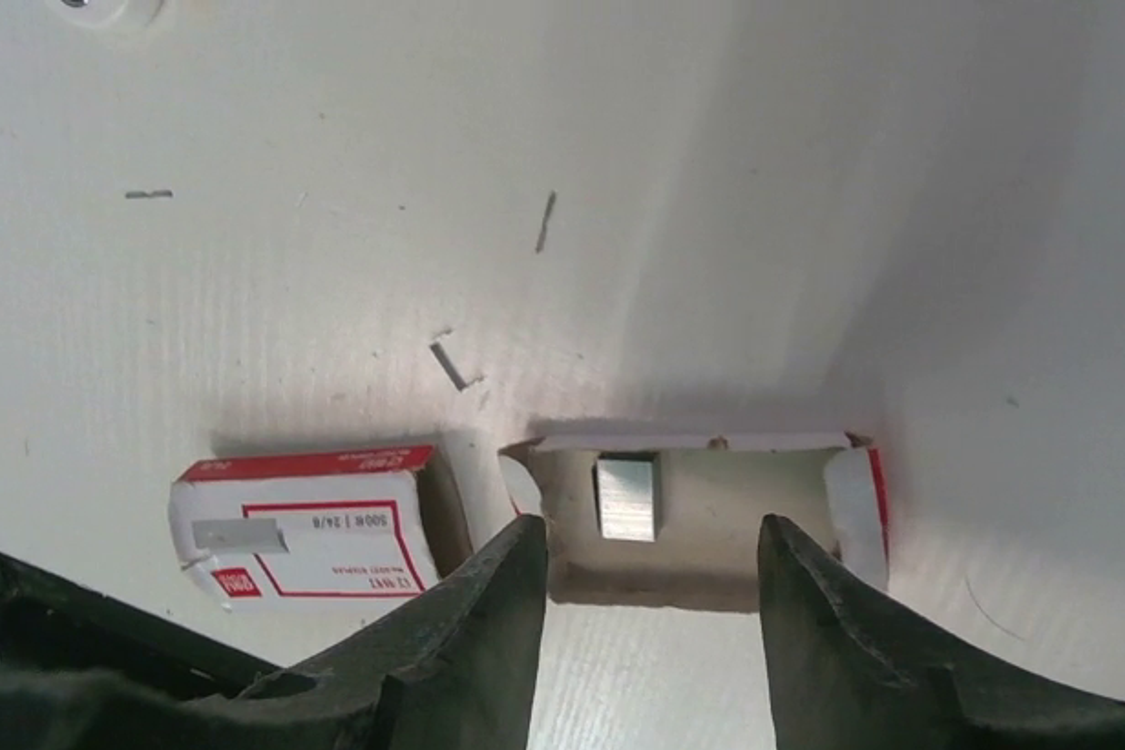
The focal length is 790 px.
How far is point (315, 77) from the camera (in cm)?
15.8
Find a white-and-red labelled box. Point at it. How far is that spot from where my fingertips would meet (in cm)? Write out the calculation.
Where the fingertips would meet: pixel (650, 529), depth ≈ 14.9 cm
White-and-red labelled box: pixel (307, 530), depth ≈ 18.0 cm
Ahead = object depth - fingertip depth = 18.0 - 14.9 = 3.1 cm
Right of the fingertips ≈ -7.9 cm
Down from the fingertips ≈ 0.4 cm
Distance = √(ahead² + right² + down²) = √(3.1² + (-7.9)² + 0.4²) = 8.5 cm
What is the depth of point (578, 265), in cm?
16.0
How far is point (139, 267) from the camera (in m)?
0.184
